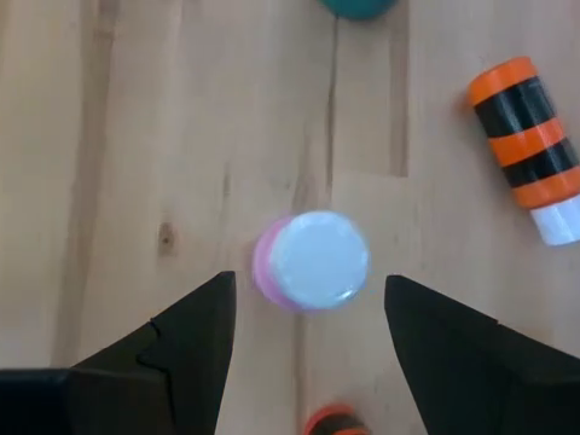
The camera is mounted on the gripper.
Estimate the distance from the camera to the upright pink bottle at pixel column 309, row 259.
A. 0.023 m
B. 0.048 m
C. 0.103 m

C

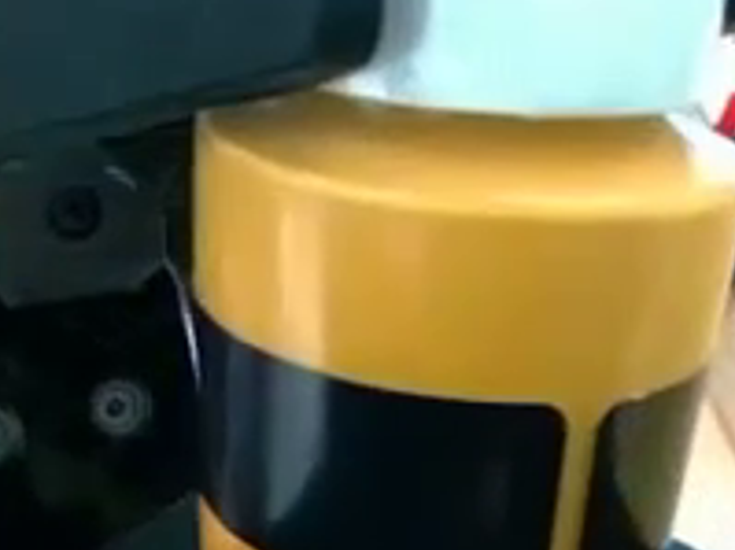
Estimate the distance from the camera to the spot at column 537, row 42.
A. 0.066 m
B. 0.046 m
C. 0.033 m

A

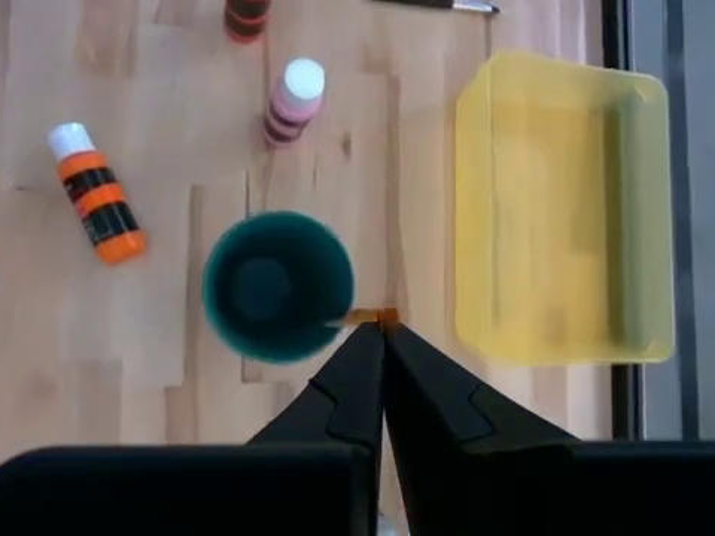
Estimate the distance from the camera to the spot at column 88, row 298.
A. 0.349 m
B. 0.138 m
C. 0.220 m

A

